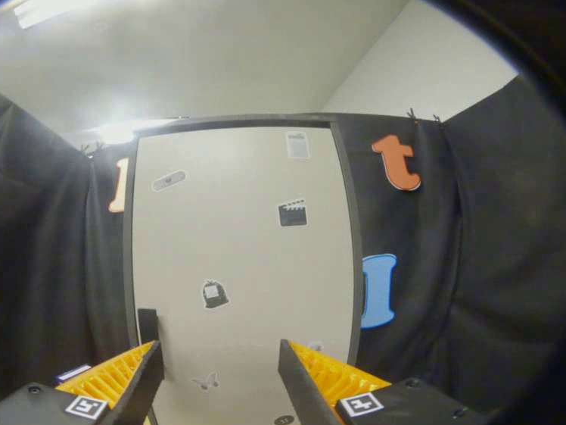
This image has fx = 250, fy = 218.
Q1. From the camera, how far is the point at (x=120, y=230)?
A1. Maybe 904 millimetres.

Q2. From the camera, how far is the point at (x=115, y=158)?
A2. Maybe 1035 millimetres.

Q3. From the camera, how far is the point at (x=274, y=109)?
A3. Maybe 2153 millimetres.

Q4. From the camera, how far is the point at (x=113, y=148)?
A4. Maybe 1062 millimetres.

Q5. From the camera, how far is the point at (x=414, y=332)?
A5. Maybe 843 millimetres.

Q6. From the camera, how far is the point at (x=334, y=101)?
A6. Maybe 1926 millimetres.

